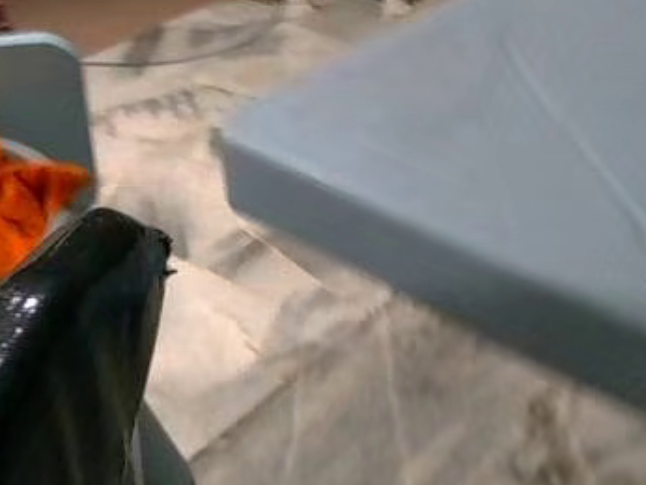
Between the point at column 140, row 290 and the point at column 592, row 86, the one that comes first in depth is the point at column 140, row 290.
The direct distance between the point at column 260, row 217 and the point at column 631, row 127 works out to 6 inches.
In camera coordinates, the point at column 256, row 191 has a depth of 12 inches.
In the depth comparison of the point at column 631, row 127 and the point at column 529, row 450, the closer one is the point at column 631, row 127.
